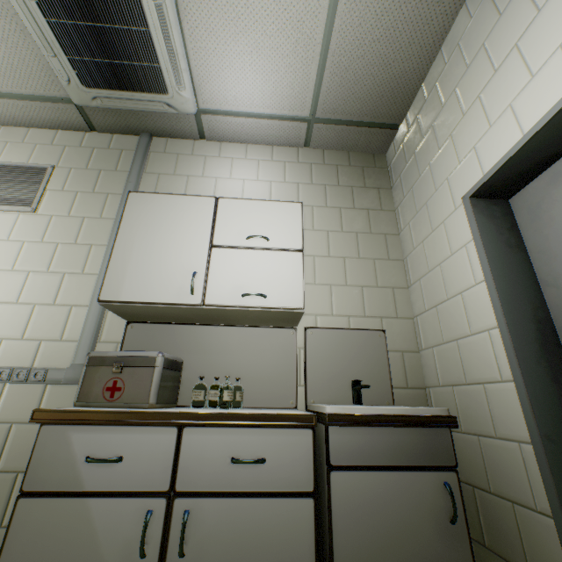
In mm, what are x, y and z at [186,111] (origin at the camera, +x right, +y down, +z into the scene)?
(-795, -1430, 2365)

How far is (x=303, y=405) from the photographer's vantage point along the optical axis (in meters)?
1.86

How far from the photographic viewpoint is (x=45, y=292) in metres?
2.03

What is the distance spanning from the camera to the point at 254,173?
8.50 feet

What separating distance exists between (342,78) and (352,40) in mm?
247

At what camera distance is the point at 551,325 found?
4.38 ft

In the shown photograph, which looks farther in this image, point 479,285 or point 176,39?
point 176,39

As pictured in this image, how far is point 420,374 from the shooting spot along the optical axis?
6.53ft

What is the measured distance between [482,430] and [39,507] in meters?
2.02

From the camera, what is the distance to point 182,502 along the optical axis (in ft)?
3.78

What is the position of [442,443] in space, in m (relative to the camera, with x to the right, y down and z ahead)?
(0.75, 0.75, 1.30)

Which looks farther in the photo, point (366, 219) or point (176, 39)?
point (366, 219)

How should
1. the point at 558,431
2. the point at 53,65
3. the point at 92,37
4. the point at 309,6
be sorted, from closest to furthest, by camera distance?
the point at 558,431
the point at 309,6
the point at 92,37
the point at 53,65

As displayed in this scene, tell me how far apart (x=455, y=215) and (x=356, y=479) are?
1.55 m

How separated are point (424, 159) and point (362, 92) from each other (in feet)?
2.46

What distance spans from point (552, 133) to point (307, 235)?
4.98 ft

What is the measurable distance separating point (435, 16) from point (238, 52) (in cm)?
132

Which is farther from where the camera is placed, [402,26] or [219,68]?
[219,68]

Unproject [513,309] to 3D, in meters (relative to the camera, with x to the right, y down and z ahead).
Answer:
(1.12, 0.14, 1.35)

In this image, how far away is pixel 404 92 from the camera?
2248mm

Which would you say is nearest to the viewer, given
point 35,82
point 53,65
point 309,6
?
point 309,6

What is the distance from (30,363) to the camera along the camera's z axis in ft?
6.03

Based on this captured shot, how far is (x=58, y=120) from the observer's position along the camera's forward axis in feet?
8.32
